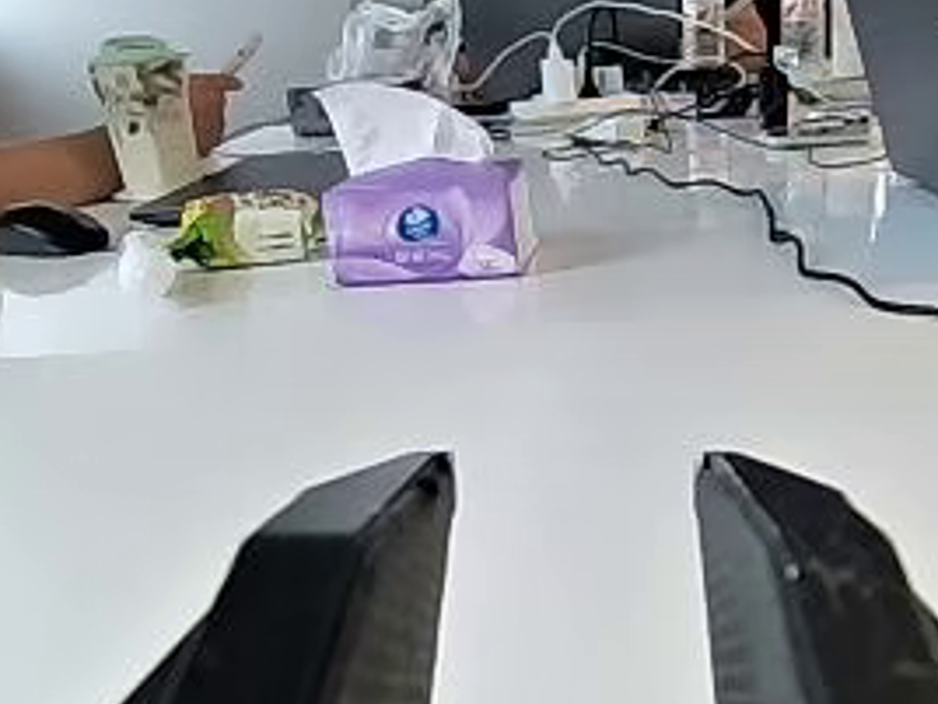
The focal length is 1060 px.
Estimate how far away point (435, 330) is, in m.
0.57
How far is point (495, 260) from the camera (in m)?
0.66
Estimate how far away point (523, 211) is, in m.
0.68
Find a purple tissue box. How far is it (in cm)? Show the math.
Pixel: (414, 222)
Edges: (326, 227), (529, 216)
Span in pixels = √((529 - 326)² + (227 - 216)²) = 203 px
True span ≈ 12.6 cm
Depth = focal length · true span / span in pixels = 1060 · 12.6 / 203 = 65.8 cm
